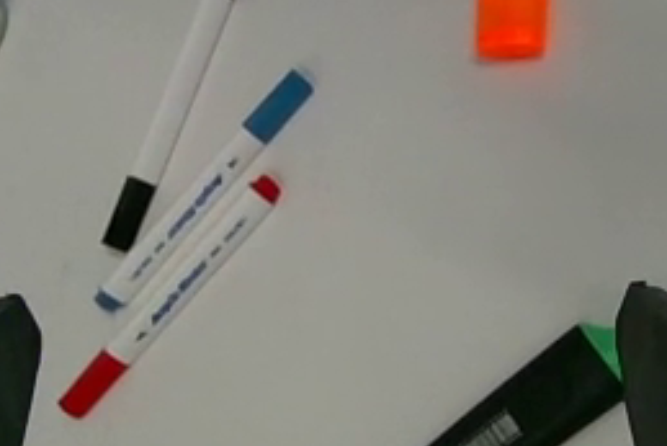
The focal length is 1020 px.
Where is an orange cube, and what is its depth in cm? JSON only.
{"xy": [513, 11], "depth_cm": 36.9}
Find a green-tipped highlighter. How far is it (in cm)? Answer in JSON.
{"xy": [518, 421], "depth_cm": 32.0}
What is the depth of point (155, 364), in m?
0.40
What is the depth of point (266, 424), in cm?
37.0
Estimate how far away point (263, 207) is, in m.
0.39
